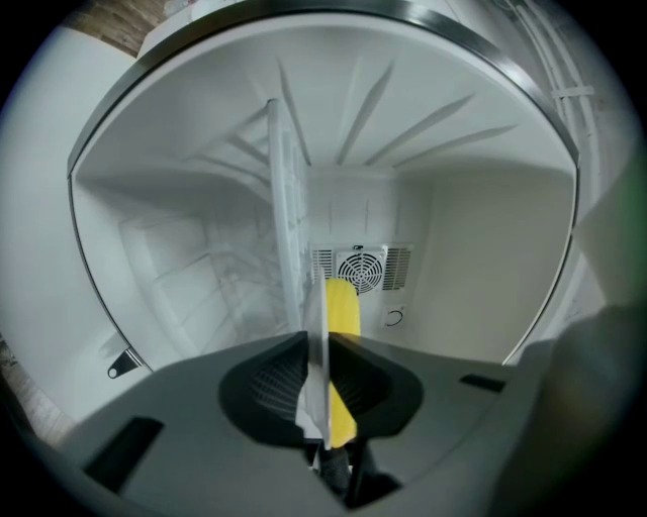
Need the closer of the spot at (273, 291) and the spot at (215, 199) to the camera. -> spot at (215, 199)
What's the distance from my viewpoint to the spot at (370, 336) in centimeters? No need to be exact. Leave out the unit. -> 32
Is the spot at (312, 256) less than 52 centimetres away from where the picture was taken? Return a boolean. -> true
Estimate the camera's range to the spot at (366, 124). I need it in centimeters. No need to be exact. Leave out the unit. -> 7
